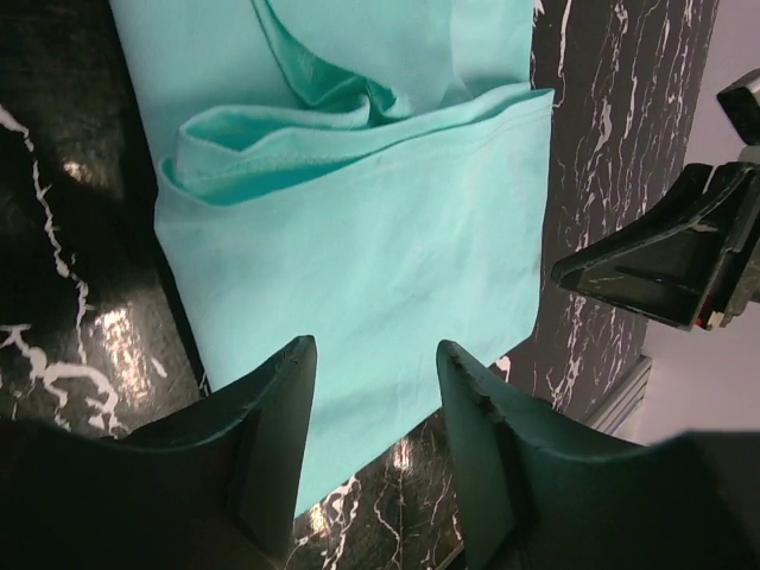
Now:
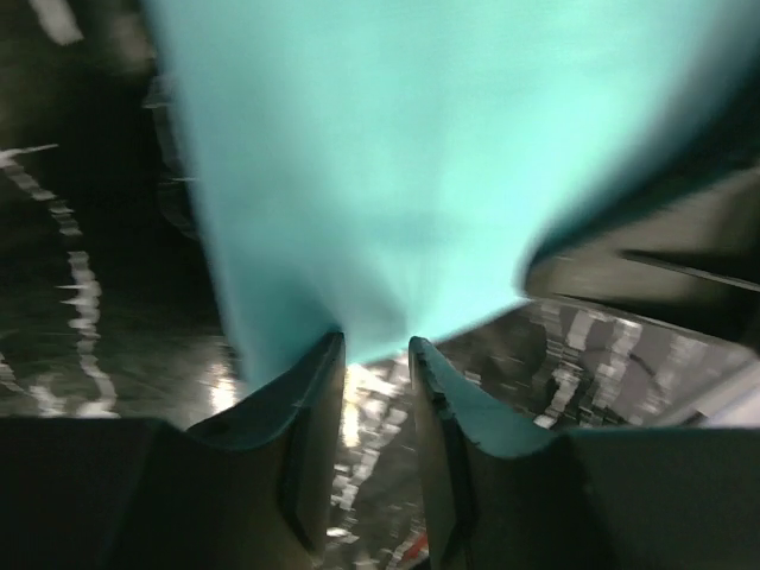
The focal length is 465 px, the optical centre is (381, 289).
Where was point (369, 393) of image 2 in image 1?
[332, 496]
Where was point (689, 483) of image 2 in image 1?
on the gripper
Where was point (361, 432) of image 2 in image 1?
[332, 524]
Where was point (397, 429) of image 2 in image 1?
[355, 514]
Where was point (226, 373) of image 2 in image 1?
hidden
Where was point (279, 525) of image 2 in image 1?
on the gripper
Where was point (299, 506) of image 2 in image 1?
on the gripper
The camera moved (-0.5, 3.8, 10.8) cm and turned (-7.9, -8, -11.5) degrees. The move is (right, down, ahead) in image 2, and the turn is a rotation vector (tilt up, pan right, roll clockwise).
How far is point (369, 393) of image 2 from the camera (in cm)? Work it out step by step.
In image 1: (332, 496)
Lens distortion: small
Corrected for the turn = (332, 496) rotated by (7.9, 8, 11.5) degrees = (366, 415)
Parallax in y = 415 − 393 = 22 px
Pixels from centre = 415 − 289 = 126 px
Depth = (focal length × move down − pixels from centre × move ahead) / parallax = (465 × 3.8 − 126 × 10.8) / 22 = (1767 − 1360.8) / 22 = 406.2 / 22 = 18.5 cm
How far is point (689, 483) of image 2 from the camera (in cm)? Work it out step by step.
In image 1: it moves with the camera, so can't triangulate
Depth by eye ≈ 3.1 cm
